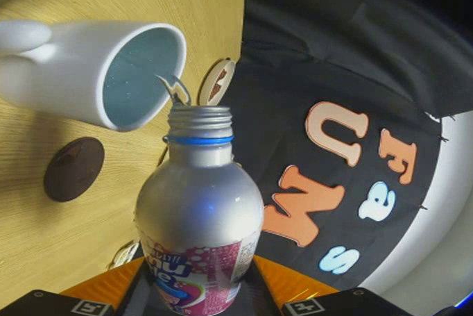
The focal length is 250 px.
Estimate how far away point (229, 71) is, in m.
0.665
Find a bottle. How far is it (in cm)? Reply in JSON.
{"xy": [198, 217], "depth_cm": 9.5}
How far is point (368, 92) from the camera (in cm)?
68.2
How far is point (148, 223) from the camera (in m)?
0.104
